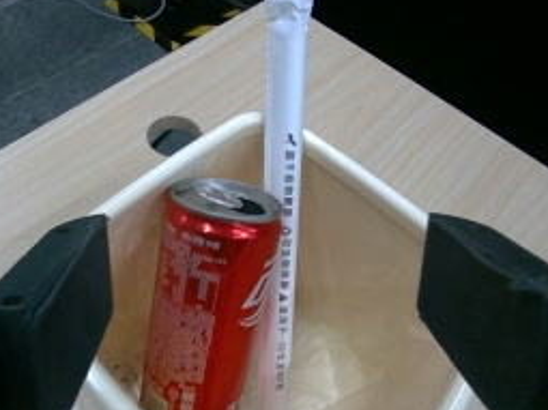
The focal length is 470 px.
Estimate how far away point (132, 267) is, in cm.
23.9
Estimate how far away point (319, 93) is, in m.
0.473
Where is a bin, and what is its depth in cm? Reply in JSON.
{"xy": [351, 335], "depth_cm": 31.2}
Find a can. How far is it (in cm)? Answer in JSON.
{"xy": [220, 224], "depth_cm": 19.7}
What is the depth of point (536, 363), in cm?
7.0
